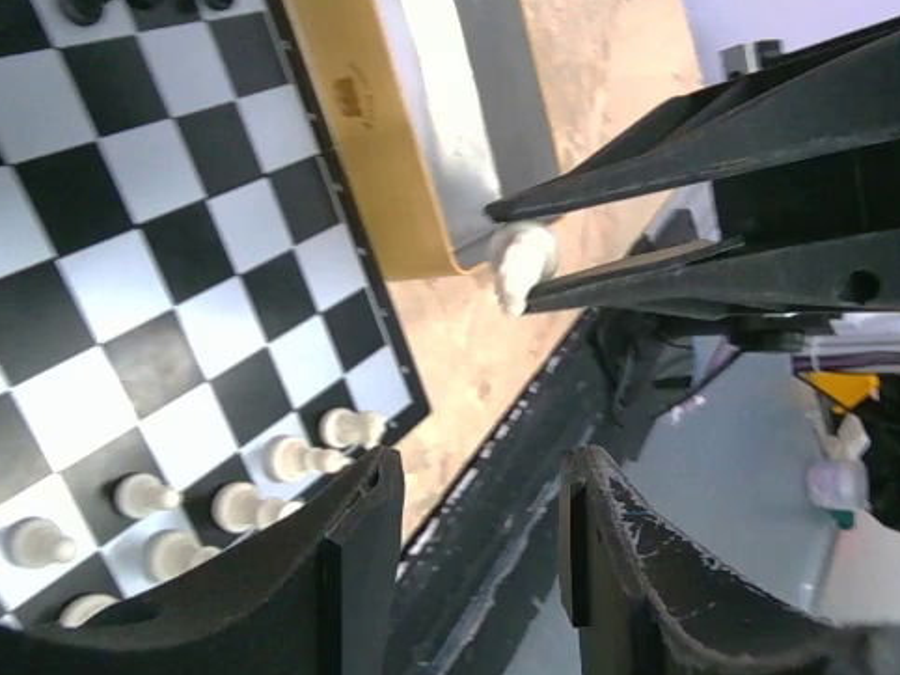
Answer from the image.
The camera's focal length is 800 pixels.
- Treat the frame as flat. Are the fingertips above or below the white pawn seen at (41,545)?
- The fingertips appear above the white pawn seen at (41,545) in the frame.
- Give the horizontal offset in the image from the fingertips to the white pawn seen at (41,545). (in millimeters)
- About 150 mm left, I think.
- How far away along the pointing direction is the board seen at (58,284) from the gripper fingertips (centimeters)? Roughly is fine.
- Around 11 cm forward.
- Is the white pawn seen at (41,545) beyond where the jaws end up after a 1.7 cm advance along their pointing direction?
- yes
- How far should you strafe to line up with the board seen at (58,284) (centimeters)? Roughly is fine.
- 15 cm left, approximately.
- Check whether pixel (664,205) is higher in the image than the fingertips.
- Yes.
